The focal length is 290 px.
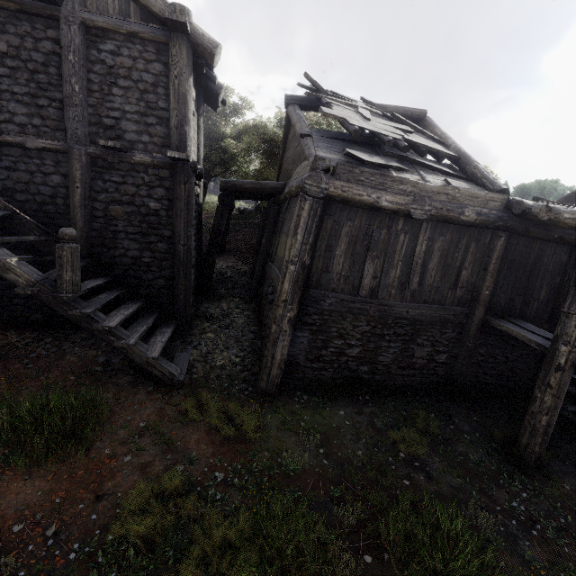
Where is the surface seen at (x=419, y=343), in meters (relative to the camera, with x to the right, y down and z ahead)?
(3.38, 1.42, 7.38)

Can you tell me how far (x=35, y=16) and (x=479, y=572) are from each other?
42.4ft

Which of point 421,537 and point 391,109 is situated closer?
point 421,537

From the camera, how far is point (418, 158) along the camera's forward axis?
7.49 metres

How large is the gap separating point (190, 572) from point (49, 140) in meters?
9.10

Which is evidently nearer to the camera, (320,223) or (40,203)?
(320,223)

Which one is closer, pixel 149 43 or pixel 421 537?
pixel 421 537

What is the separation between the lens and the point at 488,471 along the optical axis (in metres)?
5.57

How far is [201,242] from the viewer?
10.8m

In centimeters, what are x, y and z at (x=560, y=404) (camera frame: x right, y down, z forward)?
(525, 225, 555)

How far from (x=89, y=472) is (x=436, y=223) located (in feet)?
27.2

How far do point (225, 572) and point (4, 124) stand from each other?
395 inches

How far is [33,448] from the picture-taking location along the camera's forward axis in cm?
442

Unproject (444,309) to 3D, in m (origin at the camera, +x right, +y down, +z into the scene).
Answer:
(3.96, 0.54, 7.31)

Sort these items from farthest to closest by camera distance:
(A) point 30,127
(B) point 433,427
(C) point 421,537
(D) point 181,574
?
(A) point 30,127, (B) point 433,427, (C) point 421,537, (D) point 181,574

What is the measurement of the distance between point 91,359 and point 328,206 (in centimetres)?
674

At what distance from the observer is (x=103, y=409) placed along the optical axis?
5297mm

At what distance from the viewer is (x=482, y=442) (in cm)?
626

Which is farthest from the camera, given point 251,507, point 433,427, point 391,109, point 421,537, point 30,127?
point 391,109

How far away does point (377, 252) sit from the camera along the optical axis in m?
6.80

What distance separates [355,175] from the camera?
6.37 meters

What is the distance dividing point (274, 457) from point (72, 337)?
628 centimetres

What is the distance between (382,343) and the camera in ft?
23.7
